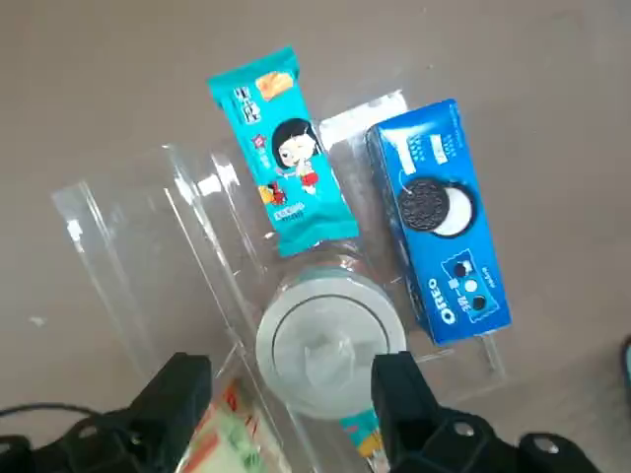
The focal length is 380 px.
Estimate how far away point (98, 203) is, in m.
0.360
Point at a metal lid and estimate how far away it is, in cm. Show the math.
Pixel: (330, 339)
Edge pixels: (290, 406), (365, 278)
Span in pixels = sqrt((365 - 290)^2 + (406 - 278)^2) = 148 px
Actual span ≈ 8.1 cm
Distance = focal length * actual span / span in pixels = 380 * 8.1 / 148 = 20.8 cm
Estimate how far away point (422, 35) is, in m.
0.343
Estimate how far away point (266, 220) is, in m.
0.362
